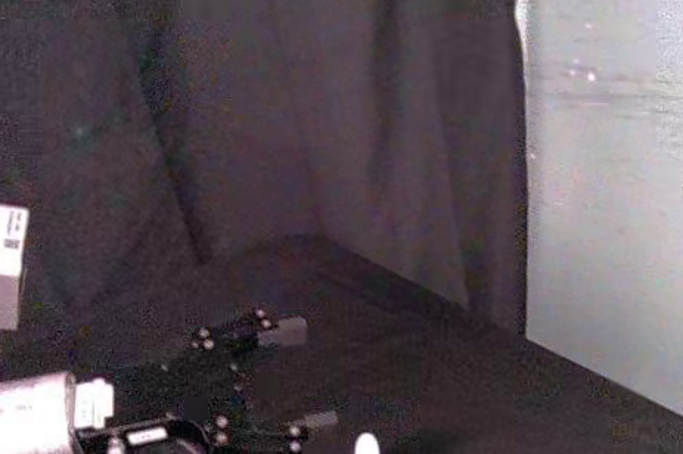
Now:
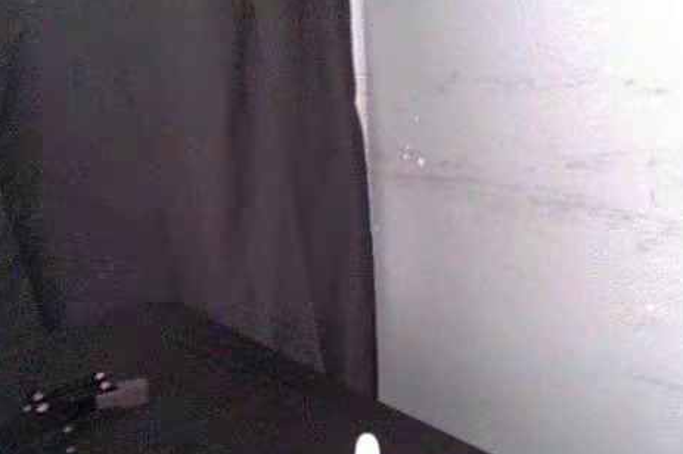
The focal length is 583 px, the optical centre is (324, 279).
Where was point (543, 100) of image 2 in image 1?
out of view
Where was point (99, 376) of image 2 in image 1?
[260, 314]
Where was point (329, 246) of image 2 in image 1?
[479, 176]
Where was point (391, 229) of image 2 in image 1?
[550, 156]
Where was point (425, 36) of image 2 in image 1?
out of view
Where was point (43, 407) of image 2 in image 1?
[209, 343]
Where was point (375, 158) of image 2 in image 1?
[535, 76]
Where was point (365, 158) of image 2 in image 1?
[523, 76]
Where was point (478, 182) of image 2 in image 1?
[664, 98]
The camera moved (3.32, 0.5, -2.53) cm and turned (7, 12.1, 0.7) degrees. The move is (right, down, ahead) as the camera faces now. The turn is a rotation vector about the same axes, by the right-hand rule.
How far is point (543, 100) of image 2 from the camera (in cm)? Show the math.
Same point in image 1: out of view, so can't triangulate
Estimated depth: about 67.8 cm
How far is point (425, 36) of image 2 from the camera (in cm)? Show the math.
Same point in image 1: out of view, so can't triangulate
Estimated depth: about 76.1 cm
